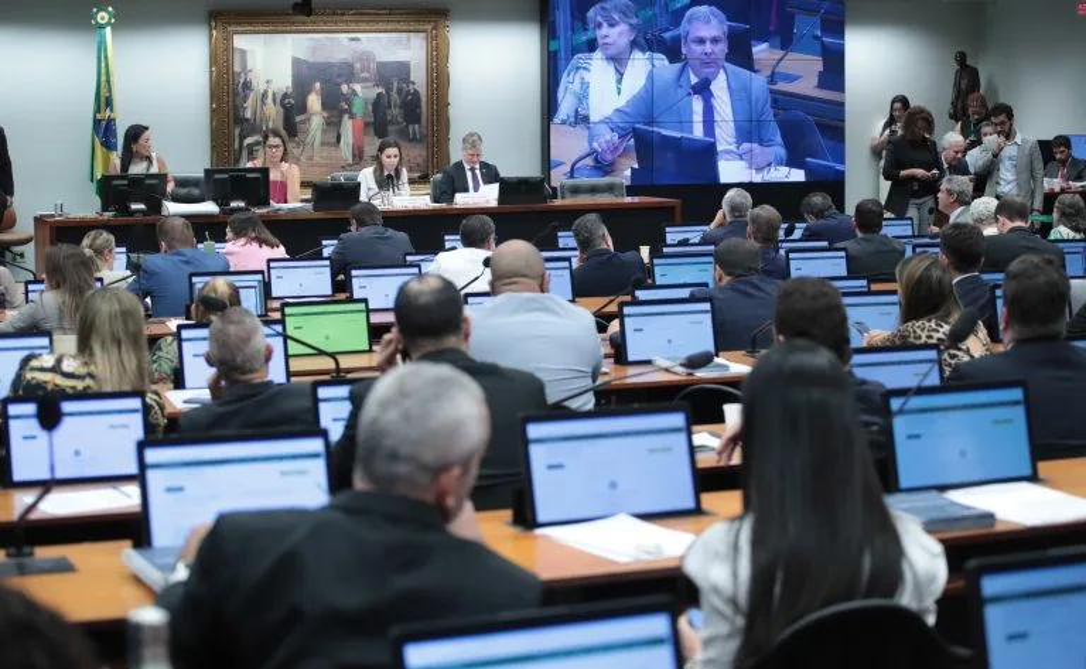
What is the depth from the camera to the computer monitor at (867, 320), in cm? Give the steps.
Opposite edges: (846, 312), (899, 312)
Actual size across the view: about 24.9 cm
Size in pixels = 899 - 846 = 53 px
Focal length: about 1660 px
Distance from the camera = focal length * actual size / size in pixels = 1660 * 24.9 / 53 = 779.9 cm
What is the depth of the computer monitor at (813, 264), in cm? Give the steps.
Opposite edges: (787, 264), (847, 263)
Actual size across the view: about 36.3 cm
Size in pixels = sqrt((847 - 787)^2 + (264 - 263)^2) = 60 px
Distance from the camera = focal length * actual size / size in pixels = 1660 * 36.3 / 60 = 1004.3 cm
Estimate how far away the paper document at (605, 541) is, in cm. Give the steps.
Opposite edges: (535, 531), (694, 537)
Actual size across the view: about 37.6 cm
Size in pixels = sqrt((694 - 535)^2 + (537 - 531)^2) = 159 px
Distance from the camera = focal length * actual size / size in pixels = 1660 * 37.6 / 159 = 392.6 cm
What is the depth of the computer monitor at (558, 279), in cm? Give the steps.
Opposite edges: (559, 257), (561, 298)
Actual size across the view: about 23.9 cm
Size in pixels = sqrt((561 - 559)^2 + (298 - 257)^2) = 41 px
Distance from the camera = focal length * actual size / size in pixels = 1660 * 23.9 / 41 = 967.7 cm
